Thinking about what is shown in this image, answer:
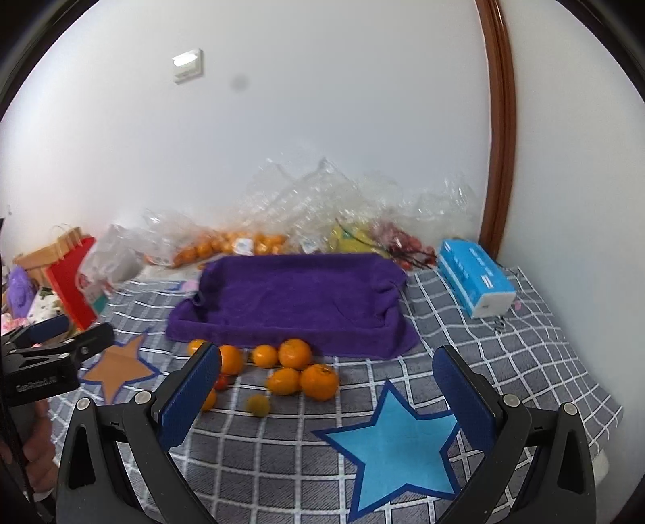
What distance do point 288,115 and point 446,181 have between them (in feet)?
1.385

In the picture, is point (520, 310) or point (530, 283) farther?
point (530, 283)

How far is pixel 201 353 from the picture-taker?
0.301 feet

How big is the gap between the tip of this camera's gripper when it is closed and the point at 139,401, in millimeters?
97

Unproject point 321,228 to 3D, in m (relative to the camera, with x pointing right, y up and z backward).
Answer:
(-0.012, 0.100, -0.532)

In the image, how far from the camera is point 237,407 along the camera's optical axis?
25.6cm

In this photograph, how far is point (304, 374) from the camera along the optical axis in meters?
0.265

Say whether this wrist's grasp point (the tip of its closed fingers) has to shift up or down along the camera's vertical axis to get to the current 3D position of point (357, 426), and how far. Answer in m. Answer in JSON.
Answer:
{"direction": "down", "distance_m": 0.128}

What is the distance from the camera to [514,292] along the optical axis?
12.78 inches

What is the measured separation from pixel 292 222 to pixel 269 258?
10.9cm

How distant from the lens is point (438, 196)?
54.4 cm

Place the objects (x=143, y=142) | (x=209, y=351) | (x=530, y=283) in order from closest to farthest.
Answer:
(x=209, y=351)
(x=530, y=283)
(x=143, y=142)

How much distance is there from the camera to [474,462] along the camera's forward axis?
0.557 ft

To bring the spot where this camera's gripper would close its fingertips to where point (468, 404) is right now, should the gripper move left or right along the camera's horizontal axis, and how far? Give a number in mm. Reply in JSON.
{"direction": "right", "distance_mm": 50}

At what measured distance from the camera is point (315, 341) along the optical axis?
31.9 centimetres

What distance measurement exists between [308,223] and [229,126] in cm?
31.9

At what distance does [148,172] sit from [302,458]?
2.511 ft

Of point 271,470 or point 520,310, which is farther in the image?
point 520,310

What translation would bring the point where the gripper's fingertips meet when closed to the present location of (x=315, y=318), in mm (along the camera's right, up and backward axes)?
(-20, -32, -253)

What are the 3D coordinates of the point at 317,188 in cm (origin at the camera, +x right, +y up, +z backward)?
(-2.2, 19.4, -53.9)

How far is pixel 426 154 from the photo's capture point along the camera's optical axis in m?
0.528

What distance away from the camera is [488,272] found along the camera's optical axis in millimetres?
353

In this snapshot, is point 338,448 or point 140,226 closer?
point 338,448

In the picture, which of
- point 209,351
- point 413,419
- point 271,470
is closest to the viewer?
point 209,351

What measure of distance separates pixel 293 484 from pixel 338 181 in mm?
560

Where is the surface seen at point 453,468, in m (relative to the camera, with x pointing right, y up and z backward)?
(0.130, -0.198, -0.172)

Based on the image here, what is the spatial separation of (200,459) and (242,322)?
226 mm
